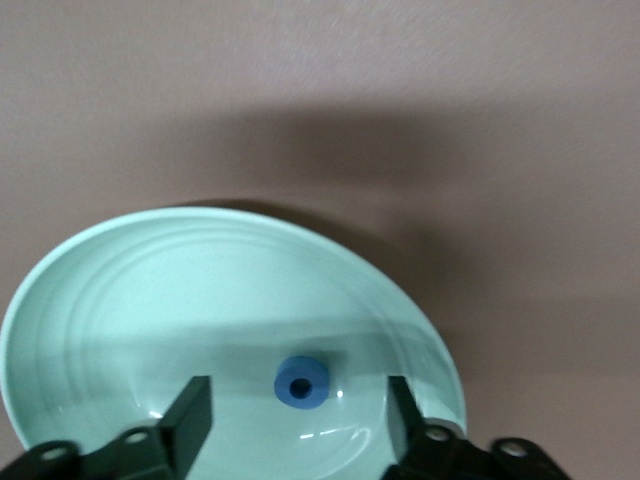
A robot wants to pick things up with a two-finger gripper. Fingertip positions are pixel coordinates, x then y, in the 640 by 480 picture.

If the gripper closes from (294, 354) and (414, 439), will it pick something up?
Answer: No

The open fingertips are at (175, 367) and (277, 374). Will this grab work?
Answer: No

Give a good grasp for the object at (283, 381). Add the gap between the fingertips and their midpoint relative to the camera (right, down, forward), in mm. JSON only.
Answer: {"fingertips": [[253, 373], [352, 392]], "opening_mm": 46, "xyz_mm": [-9, 63, 176]}

